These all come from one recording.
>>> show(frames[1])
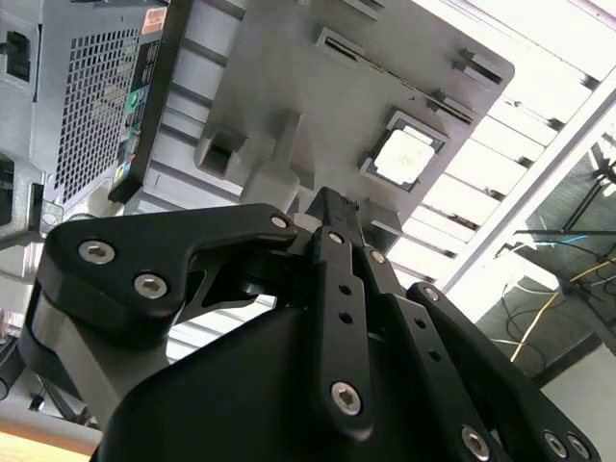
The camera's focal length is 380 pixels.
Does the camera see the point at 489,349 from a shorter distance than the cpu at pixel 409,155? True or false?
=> true
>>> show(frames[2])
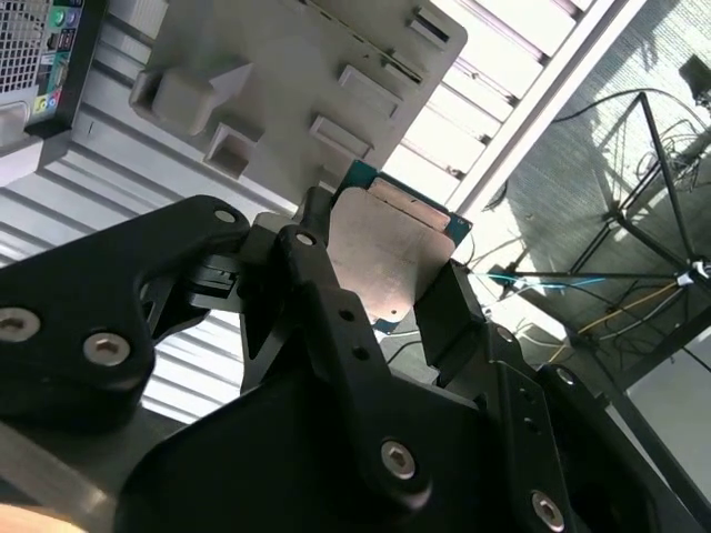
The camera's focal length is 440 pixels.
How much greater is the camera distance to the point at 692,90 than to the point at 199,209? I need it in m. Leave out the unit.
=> 1.070
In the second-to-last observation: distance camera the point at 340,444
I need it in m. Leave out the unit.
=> 0.060
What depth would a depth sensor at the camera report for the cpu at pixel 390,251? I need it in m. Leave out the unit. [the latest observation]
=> 0.147
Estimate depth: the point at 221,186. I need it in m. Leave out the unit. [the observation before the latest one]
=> 0.385
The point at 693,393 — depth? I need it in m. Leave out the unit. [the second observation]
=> 1.145
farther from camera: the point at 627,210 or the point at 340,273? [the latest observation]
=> point at 627,210
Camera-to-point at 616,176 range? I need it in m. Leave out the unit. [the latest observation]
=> 1.286
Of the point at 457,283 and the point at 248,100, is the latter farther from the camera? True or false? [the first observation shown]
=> false
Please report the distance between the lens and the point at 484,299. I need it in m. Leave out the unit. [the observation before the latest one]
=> 1.527
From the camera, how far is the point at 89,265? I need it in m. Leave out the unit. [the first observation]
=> 0.071
